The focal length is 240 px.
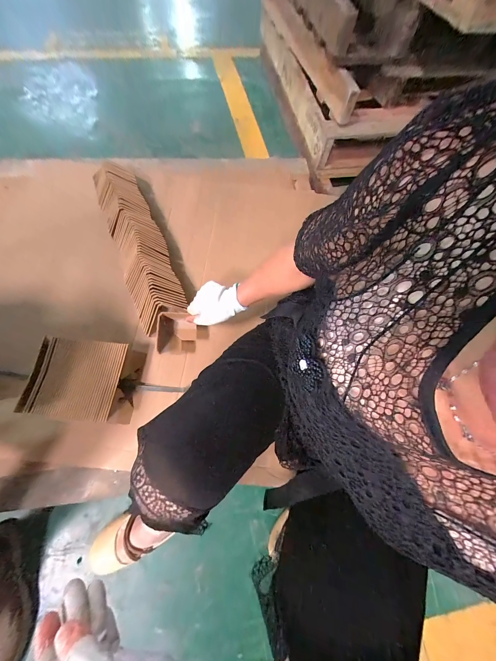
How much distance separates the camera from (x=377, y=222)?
160 mm

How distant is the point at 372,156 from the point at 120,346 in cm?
118.9

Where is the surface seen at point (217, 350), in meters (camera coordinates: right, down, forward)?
(-0.076, 0.049, 0.595)

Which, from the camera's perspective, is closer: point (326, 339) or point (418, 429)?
point (418, 429)

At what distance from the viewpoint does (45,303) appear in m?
0.69

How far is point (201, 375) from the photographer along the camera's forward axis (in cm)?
36.0

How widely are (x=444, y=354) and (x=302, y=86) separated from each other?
1.48m

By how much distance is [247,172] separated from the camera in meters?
0.81

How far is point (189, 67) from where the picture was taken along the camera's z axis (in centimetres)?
178.8

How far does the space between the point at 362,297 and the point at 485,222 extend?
7.2 cm

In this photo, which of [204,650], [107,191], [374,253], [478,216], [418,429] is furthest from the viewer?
[107,191]

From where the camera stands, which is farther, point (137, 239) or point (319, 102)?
point (319, 102)

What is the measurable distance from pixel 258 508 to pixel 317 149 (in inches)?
48.29

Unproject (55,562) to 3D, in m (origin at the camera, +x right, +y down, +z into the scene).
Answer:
(-0.424, 0.512, 0.534)

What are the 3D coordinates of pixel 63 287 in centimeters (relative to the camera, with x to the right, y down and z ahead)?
(-53.5, -12.5, 70.2)

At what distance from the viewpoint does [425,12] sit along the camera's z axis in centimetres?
67.0

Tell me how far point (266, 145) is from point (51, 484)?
1.72m

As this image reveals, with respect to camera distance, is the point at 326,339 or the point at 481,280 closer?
the point at 481,280

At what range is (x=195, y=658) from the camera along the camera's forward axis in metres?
0.46

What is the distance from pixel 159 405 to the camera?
53.9 cm

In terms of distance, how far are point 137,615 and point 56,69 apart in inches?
91.02

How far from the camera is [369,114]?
0.87 meters

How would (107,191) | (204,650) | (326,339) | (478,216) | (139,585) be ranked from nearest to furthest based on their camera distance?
(478,216) < (326,339) < (204,650) < (139,585) < (107,191)
